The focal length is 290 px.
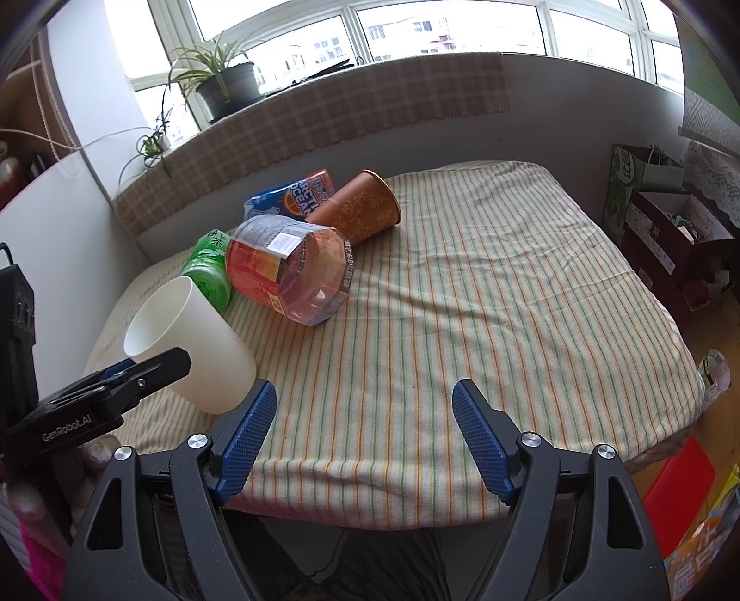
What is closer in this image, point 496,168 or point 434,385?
point 434,385

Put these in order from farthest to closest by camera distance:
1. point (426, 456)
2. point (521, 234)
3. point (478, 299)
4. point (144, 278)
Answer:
point (144, 278) > point (521, 234) > point (478, 299) > point (426, 456)

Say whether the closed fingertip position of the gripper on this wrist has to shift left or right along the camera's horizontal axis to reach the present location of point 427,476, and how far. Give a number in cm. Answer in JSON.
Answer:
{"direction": "right", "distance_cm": 3.4}

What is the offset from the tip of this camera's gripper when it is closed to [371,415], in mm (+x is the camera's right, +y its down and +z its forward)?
(3, 33, 45)

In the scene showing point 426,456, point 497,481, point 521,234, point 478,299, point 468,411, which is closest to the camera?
point 497,481

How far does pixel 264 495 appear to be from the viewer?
14.9 centimetres

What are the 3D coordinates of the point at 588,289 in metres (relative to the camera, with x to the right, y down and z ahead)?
(0.184, -0.015, 0.181)

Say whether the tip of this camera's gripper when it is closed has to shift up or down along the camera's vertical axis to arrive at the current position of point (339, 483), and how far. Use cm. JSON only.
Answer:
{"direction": "down", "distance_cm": 6.8}

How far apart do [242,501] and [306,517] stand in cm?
4.9

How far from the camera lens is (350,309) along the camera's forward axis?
24.4 centimetres

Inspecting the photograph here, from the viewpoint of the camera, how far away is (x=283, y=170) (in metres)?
0.49

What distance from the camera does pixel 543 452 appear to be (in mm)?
61

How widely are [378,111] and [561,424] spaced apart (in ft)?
1.66

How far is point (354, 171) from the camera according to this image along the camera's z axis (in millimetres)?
492

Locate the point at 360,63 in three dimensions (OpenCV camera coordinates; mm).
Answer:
(-13, -719, 611)

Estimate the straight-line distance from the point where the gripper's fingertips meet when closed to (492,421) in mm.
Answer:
64

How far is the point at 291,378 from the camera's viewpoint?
0.698ft

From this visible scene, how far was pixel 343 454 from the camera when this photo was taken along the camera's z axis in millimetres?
161

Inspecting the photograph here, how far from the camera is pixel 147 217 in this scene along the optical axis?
0.53 meters

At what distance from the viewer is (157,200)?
50.3 centimetres

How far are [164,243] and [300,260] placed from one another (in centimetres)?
62.4

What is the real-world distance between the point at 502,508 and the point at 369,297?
191 mm

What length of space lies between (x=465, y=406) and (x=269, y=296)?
6.43 inches

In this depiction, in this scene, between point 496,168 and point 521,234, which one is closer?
point 521,234

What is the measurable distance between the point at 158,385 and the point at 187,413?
0.12 m

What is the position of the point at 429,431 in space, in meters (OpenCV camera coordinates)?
(0.039, 0.074, 0.156)

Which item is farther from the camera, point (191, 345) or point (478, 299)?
point (478, 299)
